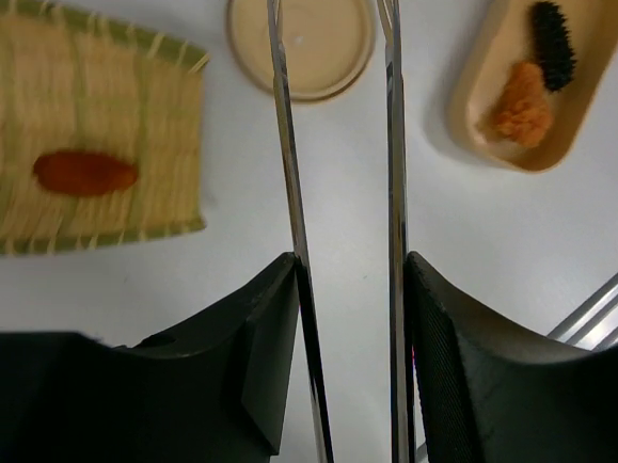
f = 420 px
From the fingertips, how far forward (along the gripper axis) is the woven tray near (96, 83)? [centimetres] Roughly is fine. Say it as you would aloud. Sixteen centimetres
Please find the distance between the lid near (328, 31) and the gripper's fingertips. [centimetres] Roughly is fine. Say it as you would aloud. Twenty-two centimetres
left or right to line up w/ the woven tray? Left
